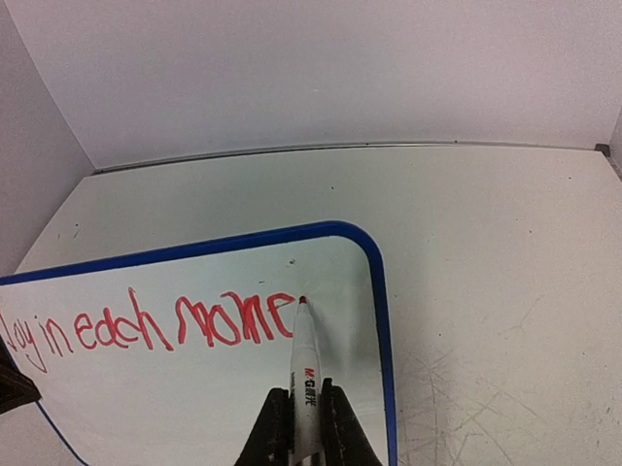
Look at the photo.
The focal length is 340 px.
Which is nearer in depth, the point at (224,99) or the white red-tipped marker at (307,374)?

Pretty sure it's the white red-tipped marker at (307,374).

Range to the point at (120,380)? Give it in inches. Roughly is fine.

Estimated at 7 in.

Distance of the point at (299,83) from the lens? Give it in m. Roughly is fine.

0.50 m from the camera.

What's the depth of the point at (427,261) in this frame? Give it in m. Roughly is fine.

Estimated at 0.35 m.

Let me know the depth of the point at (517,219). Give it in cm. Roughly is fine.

36 cm or so.

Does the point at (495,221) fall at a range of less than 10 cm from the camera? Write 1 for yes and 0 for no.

0

